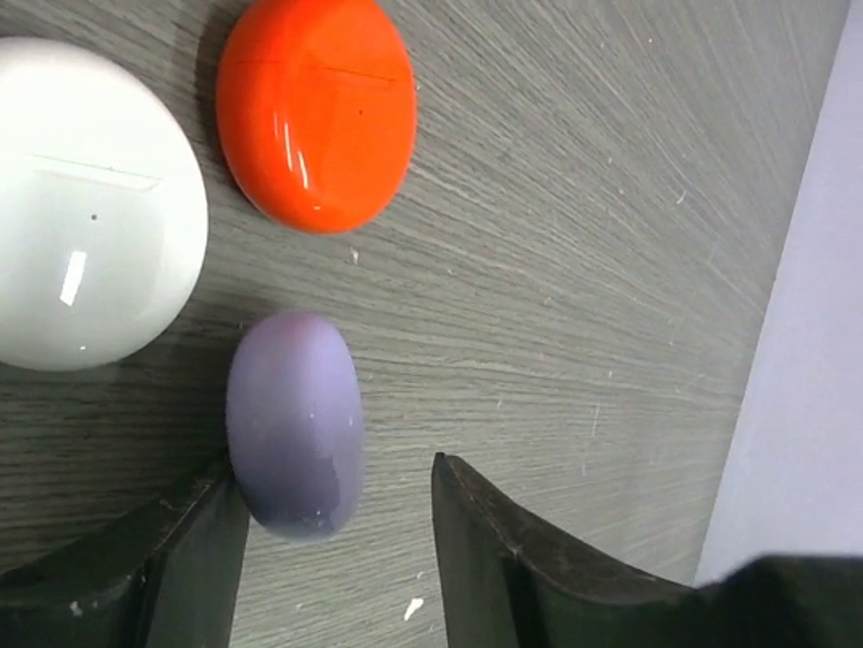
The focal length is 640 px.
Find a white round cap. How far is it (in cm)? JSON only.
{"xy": [39, 193], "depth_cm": 8.8}
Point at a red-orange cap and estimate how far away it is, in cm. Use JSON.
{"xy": [315, 81], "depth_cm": 12.0}
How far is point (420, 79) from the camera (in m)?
0.171
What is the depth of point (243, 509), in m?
0.143
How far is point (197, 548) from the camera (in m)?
0.099
